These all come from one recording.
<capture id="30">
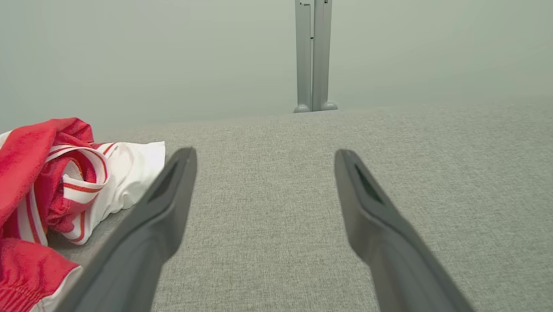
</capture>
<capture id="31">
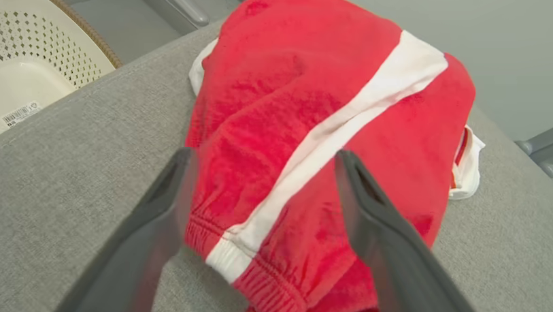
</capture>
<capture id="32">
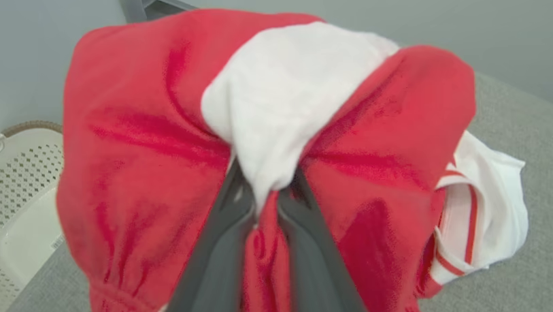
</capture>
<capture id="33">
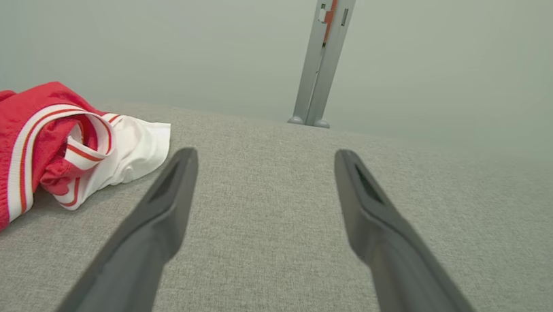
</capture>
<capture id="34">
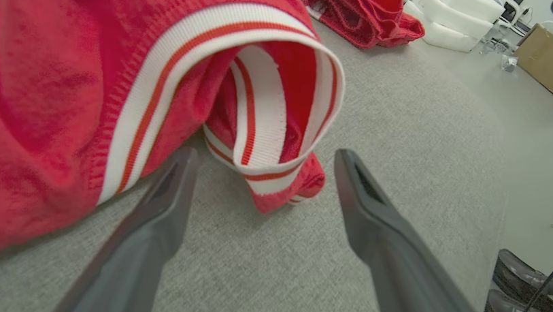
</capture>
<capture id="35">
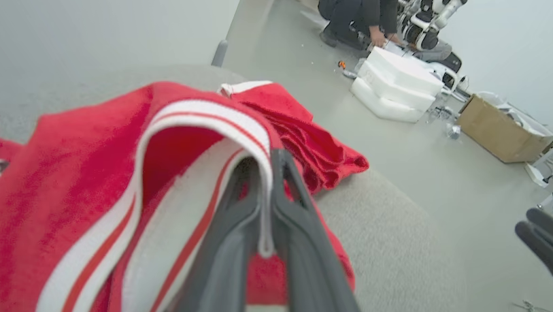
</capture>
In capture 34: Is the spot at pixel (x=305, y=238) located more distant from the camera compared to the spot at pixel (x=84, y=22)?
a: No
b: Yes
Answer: b
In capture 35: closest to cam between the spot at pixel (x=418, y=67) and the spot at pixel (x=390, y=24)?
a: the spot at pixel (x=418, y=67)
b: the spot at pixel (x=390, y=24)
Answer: a
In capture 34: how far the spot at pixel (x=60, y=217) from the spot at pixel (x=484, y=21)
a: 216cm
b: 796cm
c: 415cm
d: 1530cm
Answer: a
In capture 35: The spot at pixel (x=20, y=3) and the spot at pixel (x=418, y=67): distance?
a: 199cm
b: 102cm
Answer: a
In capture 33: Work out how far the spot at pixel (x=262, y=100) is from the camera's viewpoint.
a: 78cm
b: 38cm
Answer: a
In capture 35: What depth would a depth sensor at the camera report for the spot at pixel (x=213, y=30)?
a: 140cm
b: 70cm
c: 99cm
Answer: c
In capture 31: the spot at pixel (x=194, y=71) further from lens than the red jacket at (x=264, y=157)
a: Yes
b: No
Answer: a
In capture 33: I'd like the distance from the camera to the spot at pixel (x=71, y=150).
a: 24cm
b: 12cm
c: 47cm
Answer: a
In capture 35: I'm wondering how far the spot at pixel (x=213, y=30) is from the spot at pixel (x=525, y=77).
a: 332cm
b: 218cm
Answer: a
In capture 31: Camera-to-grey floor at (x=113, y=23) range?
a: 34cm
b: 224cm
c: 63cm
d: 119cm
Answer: c
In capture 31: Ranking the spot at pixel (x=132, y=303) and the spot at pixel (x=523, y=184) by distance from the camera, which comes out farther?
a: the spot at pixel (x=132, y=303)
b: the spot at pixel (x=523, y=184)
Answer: b
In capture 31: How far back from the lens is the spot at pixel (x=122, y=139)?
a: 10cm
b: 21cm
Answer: b
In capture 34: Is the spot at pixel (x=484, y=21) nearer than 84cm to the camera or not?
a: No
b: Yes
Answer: a
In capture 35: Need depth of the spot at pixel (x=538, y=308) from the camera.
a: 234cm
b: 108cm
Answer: b
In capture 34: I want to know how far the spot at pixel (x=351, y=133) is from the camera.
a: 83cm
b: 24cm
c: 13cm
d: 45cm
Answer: b
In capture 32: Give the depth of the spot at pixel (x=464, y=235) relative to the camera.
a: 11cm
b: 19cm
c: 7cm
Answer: b
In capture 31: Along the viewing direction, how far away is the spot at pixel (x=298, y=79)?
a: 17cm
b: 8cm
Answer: a
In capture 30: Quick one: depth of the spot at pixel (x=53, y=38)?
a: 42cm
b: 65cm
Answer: b
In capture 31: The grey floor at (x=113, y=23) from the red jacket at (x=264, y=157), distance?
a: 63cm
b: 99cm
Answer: a
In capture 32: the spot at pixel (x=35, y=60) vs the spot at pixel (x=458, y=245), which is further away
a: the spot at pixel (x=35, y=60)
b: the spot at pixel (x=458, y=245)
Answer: a
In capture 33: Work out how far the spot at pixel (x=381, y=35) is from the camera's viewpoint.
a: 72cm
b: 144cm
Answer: a
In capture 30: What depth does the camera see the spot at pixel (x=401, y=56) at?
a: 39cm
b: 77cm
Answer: b
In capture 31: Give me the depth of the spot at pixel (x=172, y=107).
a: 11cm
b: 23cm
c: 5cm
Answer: b
